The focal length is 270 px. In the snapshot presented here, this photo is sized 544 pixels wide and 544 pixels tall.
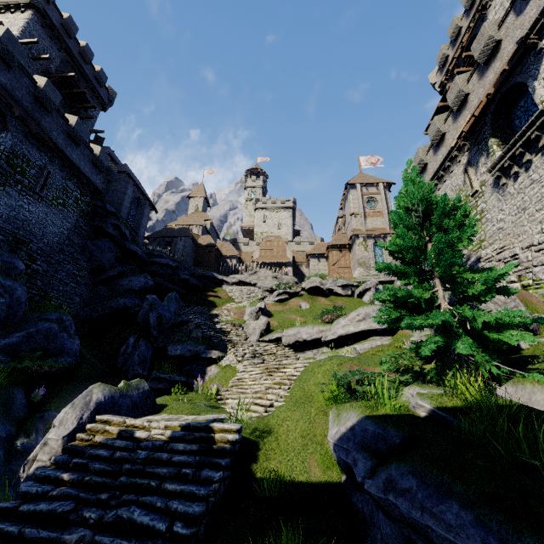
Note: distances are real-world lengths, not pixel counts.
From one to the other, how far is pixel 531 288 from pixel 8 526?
752 inches

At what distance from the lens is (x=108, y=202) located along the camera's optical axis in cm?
2845

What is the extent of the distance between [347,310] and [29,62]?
3663 centimetres

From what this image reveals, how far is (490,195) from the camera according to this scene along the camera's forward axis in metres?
16.8

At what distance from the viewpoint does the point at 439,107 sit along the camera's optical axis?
28.4 meters

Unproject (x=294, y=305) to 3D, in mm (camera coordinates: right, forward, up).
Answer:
(2109, 25469, -3144)

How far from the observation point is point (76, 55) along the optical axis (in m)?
29.7

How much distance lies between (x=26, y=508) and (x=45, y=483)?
0.64m

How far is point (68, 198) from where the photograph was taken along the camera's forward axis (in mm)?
22281

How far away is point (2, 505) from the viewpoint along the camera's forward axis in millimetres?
4898

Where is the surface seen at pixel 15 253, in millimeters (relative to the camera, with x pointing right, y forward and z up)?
(-16503, 17516, 1177)

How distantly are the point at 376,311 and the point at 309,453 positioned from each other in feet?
29.1

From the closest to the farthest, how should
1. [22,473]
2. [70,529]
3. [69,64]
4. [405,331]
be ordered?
[70,529], [22,473], [405,331], [69,64]

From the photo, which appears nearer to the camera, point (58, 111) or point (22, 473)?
point (22, 473)

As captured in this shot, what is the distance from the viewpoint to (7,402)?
10.1m

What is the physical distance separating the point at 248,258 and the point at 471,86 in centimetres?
3646

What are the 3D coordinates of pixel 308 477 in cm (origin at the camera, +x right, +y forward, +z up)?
(84, 621, -469)

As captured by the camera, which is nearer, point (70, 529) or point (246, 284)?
point (70, 529)

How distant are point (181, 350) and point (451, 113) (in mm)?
25434

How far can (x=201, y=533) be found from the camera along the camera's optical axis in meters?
4.71

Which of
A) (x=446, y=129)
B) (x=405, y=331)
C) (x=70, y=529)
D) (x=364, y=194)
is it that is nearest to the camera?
(x=70, y=529)

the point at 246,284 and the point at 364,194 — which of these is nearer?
the point at 246,284

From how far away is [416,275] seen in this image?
880 centimetres
